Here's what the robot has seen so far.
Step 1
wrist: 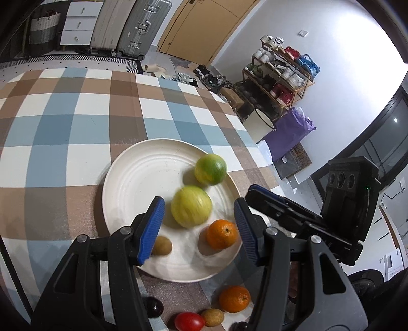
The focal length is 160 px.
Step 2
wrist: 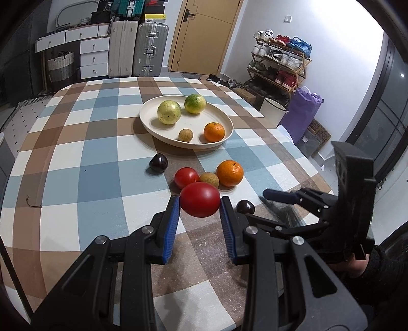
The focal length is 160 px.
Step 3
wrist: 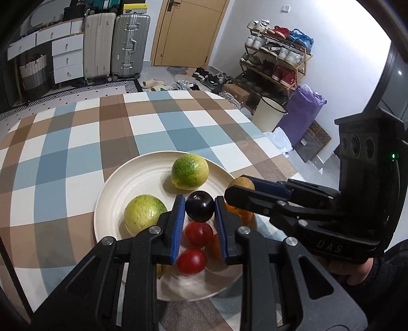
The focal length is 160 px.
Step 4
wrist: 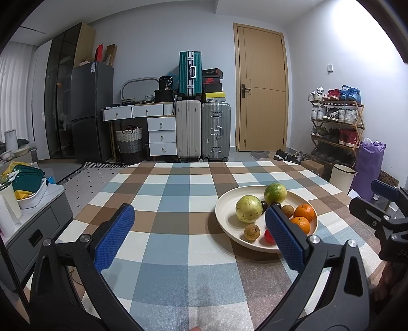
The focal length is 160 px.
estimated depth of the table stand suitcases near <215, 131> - 1.862 m.
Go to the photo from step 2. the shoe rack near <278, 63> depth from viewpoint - 1.252 m.
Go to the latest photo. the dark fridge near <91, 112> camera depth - 1.679 m.
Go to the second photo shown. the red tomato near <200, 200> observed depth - 0.112 m.
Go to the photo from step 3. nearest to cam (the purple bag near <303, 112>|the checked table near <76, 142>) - The checked table.
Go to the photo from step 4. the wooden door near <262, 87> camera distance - 2.224 m.
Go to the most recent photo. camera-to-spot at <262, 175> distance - 0.476 m.
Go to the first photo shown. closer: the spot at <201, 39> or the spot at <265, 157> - The spot at <265, 157>.
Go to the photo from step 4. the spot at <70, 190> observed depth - 1.154 m.
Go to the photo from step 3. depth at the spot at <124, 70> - 1.317 m.
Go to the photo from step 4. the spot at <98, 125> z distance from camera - 1.772 m.
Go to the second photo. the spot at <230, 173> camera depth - 0.221 m.
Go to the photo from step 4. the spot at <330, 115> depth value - 1.150 m.
